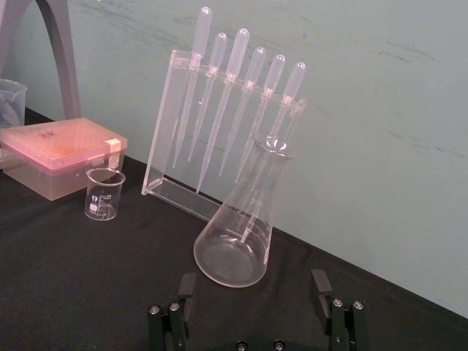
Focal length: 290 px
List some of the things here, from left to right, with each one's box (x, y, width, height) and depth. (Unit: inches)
1. clear plastic container: [0, 118, 127, 82]; 11.9 in
2. gray plastic stand: [0, 0, 81, 119]; 12.8 in
3. small glass beaker: [85, 167, 40, 54]; 11.9 in
4. clear plastic pipette: [173, 7, 39, 160]; 11.9 in
5. clear plastic pipette: [188, 33, 39, 128]; 12.5 in
6. clear glass erlenmeyer flask: [194, 135, 98, 152]; 12.9 in
7. clear plastic pipette: [197, 29, 52, 164]; 12.1 in
8. clear plastic pipette: [219, 48, 46, 128]; 12.5 in
9. clear plastic pipette: [235, 54, 51, 129]; 12.3 in
10. clear plastic pipette: [270, 62, 36, 73]; 12.1 in

